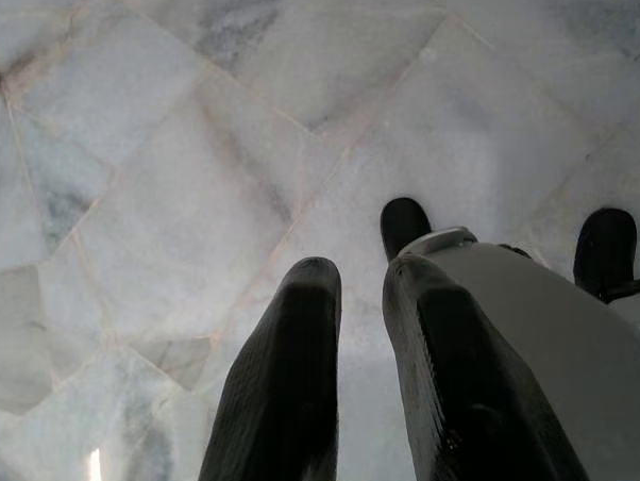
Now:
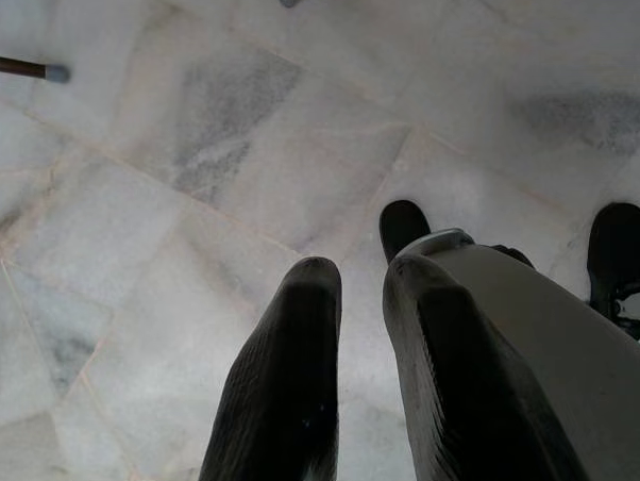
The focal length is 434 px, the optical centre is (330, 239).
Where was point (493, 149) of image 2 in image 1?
[526, 49]
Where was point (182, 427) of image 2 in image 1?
[166, 297]
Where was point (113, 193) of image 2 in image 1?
[131, 47]
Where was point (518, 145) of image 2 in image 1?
[551, 47]
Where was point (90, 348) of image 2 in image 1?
[86, 206]
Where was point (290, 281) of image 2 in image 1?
on the gripper
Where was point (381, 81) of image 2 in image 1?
out of view
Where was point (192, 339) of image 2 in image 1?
[190, 208]
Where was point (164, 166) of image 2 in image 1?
[187, 25]
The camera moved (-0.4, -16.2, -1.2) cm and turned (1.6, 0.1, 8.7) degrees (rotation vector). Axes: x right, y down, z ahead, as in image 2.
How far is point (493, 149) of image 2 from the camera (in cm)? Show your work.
Match in image 1: (526, 49)
Lens distortion: small
Without the rotation = (526, 49) rotated by (-1.6, -0.1, -8.7) degrees = (493, 36)
Shift in y = 36 - 149 = -113 px
Pixels from centre = 36 - 239 = -203 px
Depth = (focal length * move down - pixels from centre * move ahead) / shift = (434 * (-16.2) - (-203) * (-1.2)) / (-113) = (-7030.8 - 243.6) / (-113) = -7274.4 / (-113) = 64.4 cm
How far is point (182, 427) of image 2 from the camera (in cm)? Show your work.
Match in image 1: (166, 297)
Lens distortion: small
Without the rotation = (166, 297) rotated by (-1.6, -0.1, -8.7) degrees = (176, 334)
Shift in y = 334 - 427 = -93 px
Pixels from centre = 334 - 239 = 95 px
Depth = (focal length * move down - pixels from centre * move ahead) / shift = (434 * (-16.2) - 95 * (-1.2)) / (-93) = (-7030.8 - (-114)) / (-93) = -6916.8 / (-93) = 74.4 cm
